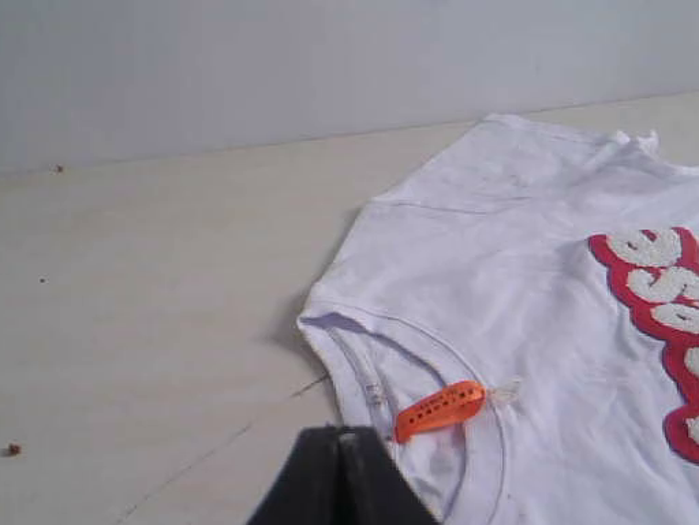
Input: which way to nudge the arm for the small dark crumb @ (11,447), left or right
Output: left
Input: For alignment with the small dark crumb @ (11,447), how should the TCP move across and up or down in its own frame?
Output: 0.174 m to the left, then 0.131 m down
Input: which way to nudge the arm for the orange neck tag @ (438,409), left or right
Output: right
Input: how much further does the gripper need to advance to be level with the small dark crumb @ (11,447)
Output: 0.213 m
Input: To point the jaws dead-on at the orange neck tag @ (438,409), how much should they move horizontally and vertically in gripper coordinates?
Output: 0.053 m to the right, then 0.101 m down
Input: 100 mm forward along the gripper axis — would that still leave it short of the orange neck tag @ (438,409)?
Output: yes
